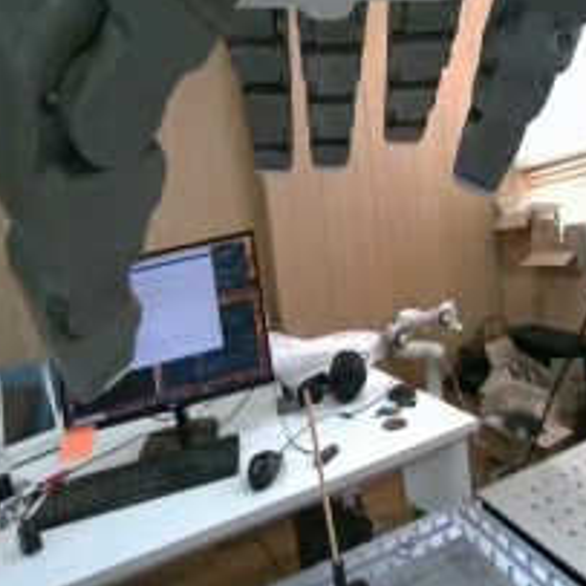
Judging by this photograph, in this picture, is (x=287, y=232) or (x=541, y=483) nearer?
(x=541, y=483)

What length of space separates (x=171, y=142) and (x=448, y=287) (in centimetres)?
218.8

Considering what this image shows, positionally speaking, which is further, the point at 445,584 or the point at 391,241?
the point at 391,241

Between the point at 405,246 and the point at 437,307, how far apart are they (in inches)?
17.52

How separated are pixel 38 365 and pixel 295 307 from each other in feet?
5.08

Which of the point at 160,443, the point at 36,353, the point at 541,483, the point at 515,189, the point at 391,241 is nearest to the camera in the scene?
the point at 541,483

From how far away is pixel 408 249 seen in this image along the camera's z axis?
2.94 meters

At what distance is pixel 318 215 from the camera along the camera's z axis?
273.1 centimetres

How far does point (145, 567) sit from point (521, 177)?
3.51 meters

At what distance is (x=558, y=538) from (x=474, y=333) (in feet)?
9.56

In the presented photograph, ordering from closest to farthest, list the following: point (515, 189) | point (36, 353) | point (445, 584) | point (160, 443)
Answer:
point (445, 584)
point (160, 443)
point (36, 353)
point (515, 189)

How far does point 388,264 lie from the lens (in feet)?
9.47

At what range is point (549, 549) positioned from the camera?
412mm

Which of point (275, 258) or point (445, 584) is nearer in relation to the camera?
point (445, 584)

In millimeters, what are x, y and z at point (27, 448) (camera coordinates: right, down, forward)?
(-823, 364, 1245)

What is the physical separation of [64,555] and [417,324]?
7.721 ft

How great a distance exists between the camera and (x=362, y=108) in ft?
9.32

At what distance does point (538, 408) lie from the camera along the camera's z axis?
205.3 cm

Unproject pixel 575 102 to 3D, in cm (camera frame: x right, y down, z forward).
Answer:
(202.4, -102.8, 273.7)

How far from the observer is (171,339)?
1060mm

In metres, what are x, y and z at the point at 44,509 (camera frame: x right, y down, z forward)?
(-0.532, 0.350, 0.860)

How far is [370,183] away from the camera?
2850 mm

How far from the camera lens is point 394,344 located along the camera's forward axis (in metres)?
2.61
